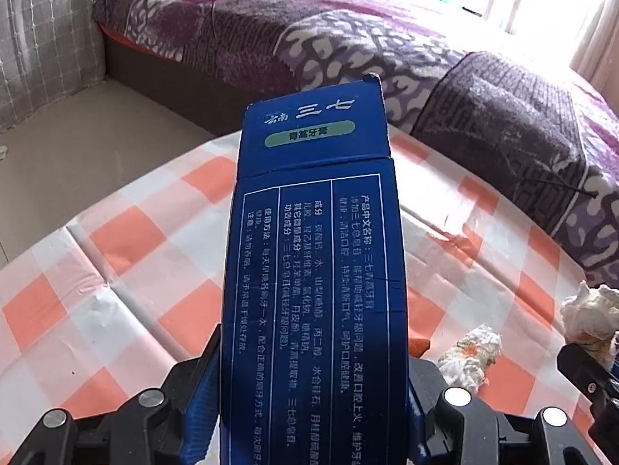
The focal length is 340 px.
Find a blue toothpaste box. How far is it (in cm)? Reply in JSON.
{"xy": [312, 405], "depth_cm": 9.1}
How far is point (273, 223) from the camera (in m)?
0.11
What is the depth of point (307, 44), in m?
0.52
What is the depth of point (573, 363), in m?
0.14
